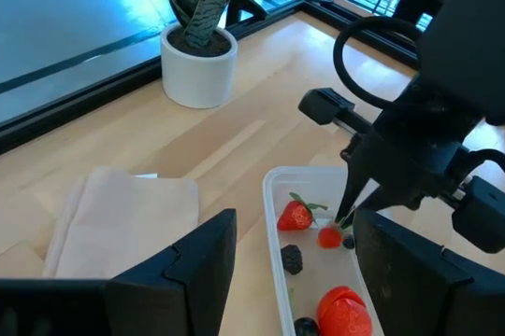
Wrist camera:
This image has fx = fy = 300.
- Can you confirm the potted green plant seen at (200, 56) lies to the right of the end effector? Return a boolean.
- False
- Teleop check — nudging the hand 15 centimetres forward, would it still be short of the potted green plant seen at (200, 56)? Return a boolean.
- True
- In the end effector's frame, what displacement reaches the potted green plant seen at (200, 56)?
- 8.5 centimetres left, 6.2 centimetres up and 30.2 centimetres forward
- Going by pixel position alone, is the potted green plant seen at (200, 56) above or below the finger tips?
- Above
